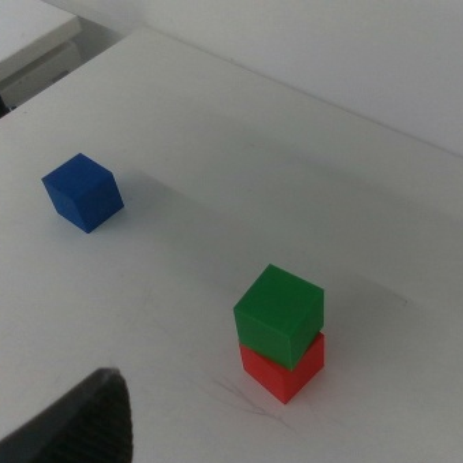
**What's the horizontal offset of the green cube at (280,306) from the tool tip in this view? Round it. Reply in plain English.**
Close to 1 cm left.

**Forward distance along the tool axis, fingertips to the green cube at (280,306)? Round it. Reply in plain English.**
Approximately 31 cm.

